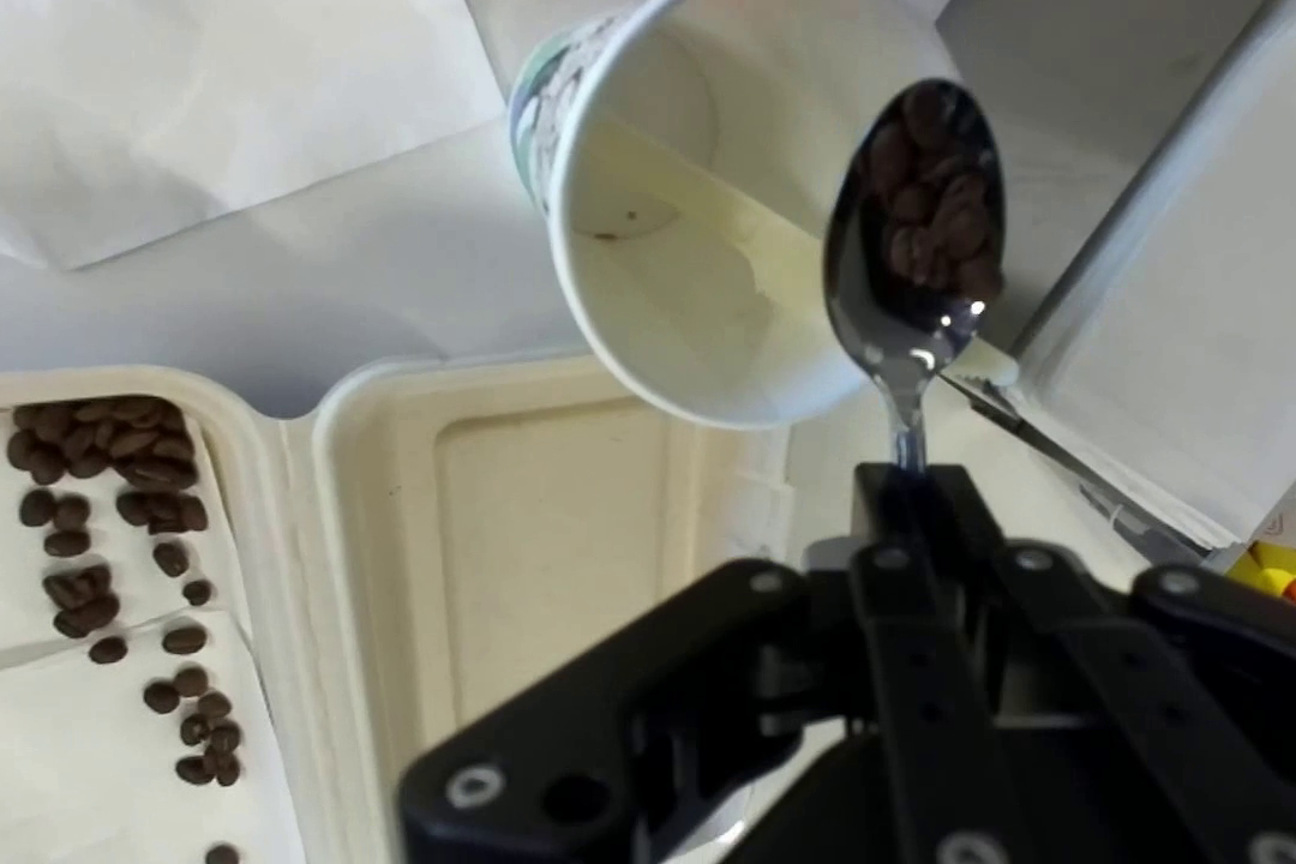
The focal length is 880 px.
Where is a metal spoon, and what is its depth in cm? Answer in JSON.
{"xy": [917, 220], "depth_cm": 15.7}
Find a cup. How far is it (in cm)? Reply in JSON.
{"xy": [699, 103], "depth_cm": 26.2}
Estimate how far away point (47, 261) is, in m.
0.217
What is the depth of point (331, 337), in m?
0.254
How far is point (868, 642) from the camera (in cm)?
10.0
